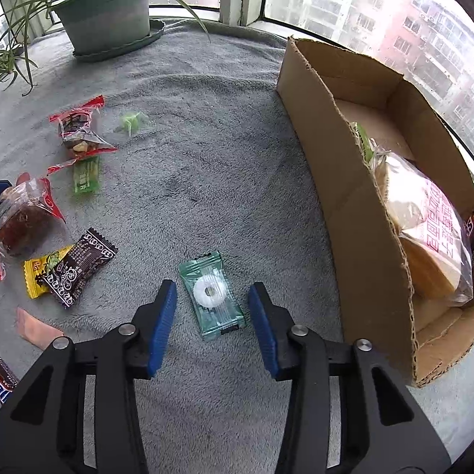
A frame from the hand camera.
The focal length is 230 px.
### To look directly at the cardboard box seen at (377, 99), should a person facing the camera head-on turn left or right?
left

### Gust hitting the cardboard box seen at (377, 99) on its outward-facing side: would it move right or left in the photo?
left

